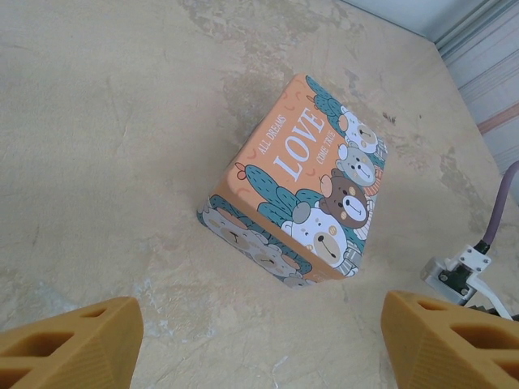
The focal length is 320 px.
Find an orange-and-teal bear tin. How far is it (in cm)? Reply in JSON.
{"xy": [293, 200], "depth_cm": 24.6}
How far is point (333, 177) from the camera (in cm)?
28.1
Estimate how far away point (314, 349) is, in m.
0.285
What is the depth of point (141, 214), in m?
0.259
